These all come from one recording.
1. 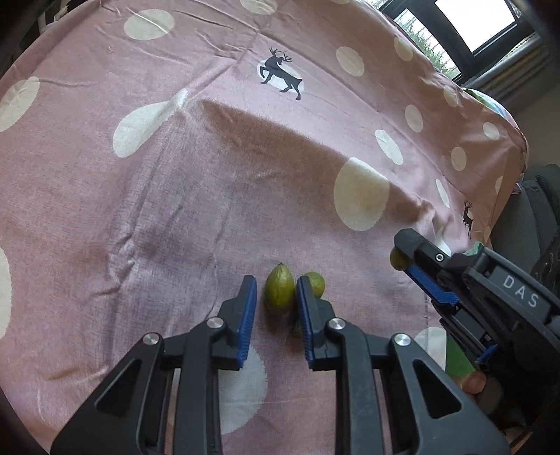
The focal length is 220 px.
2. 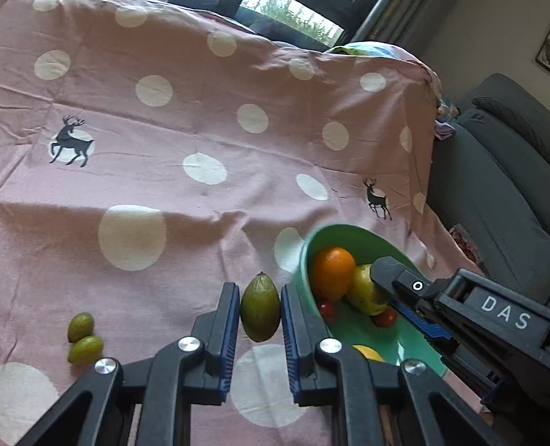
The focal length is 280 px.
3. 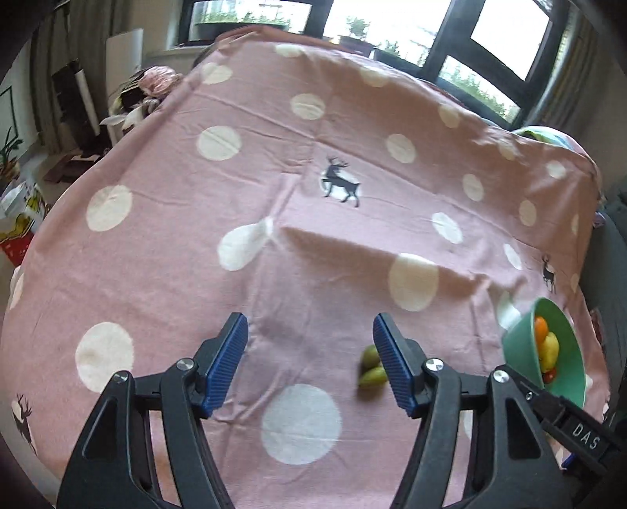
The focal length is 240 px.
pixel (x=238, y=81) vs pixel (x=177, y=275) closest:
Pixel (x=177, y=275).
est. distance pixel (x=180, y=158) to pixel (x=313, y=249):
22.6 cm.
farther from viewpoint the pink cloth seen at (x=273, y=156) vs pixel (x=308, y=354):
The pink cloth seen at (x=273, y=156).
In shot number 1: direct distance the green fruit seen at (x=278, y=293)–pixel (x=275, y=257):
2.9 cm.
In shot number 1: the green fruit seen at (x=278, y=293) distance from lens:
11.6 cm.
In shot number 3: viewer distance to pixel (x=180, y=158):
27.5 cm.
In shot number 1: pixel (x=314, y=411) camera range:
10.8 cm.
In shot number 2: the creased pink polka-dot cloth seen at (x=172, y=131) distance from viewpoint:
40.4 cm.
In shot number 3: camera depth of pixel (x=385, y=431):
16.0 cm.
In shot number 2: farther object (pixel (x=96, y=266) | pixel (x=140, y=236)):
Pixel (x=140, y=236).
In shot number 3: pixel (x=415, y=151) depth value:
42.8 cm.
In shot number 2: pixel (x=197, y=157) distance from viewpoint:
39.5 cm.
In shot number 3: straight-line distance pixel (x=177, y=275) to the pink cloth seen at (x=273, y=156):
23.0 cm.
